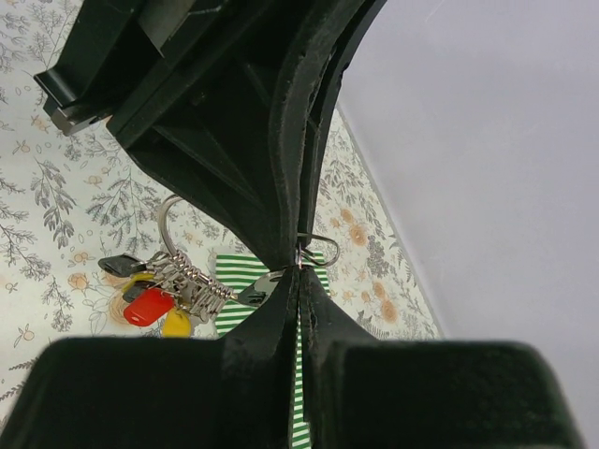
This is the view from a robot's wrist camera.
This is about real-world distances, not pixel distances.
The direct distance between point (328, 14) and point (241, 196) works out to 0.080 m.
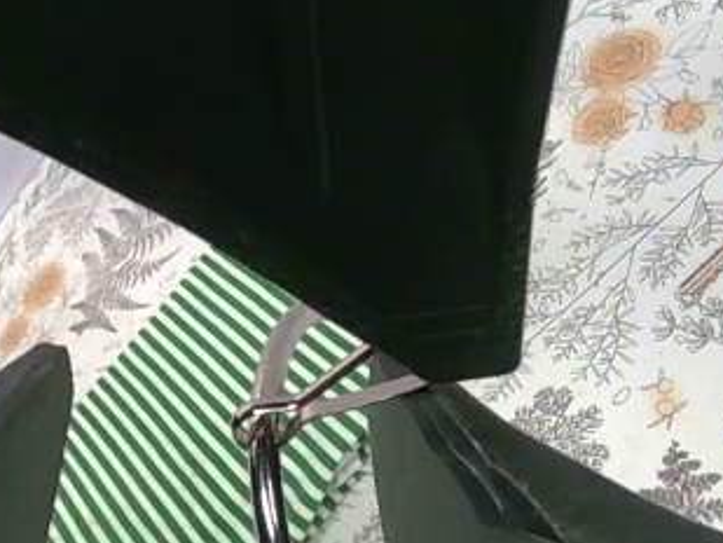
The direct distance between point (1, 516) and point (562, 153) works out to 0.405 m.
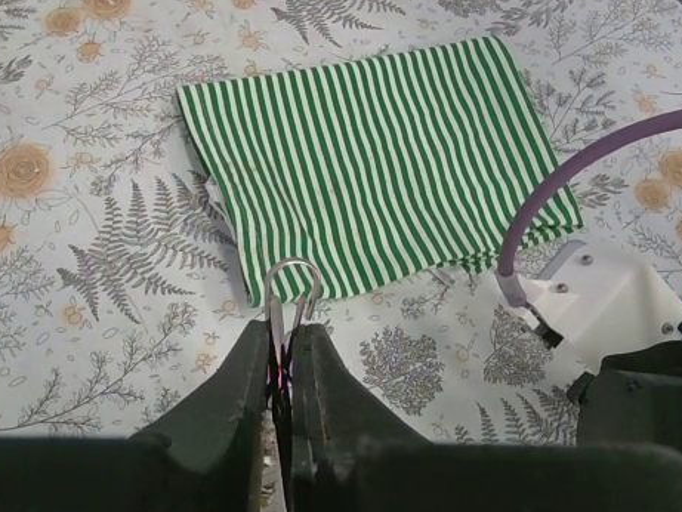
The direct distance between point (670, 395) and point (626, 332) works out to 0.113 m.
